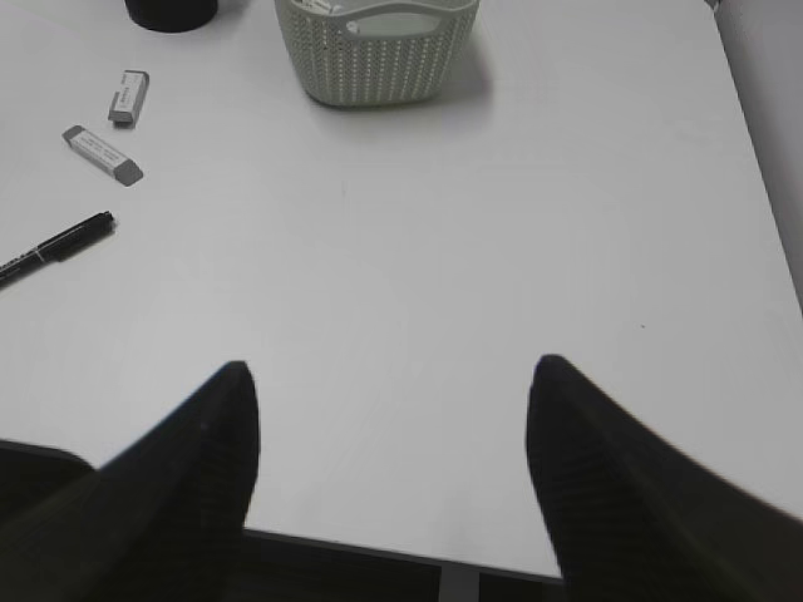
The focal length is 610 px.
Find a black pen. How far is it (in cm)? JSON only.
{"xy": [90, 231], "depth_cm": 39.6}
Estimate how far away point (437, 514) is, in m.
0.322
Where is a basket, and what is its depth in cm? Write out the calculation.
Location: (360, 53)
Edge pixels: (289, 53), (459, 53)
Size in pixels = 459 - 289 = 170 px
Real size ≈ 12.9 cm
Depth = focal length * real size / size in pixels = 610 * 12.9 / 170 = 46.3 cm
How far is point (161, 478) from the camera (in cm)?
7.9
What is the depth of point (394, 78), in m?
0.467
